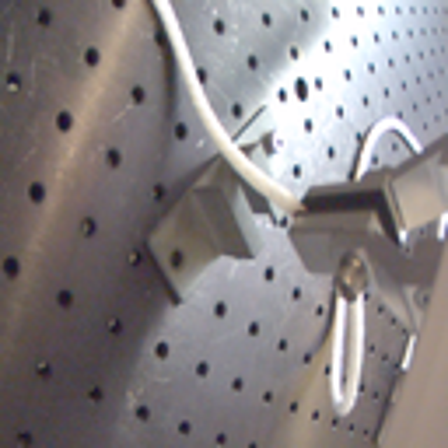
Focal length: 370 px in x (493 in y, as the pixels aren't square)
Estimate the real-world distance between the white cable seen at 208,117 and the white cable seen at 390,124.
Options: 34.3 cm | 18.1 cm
18.1 cm
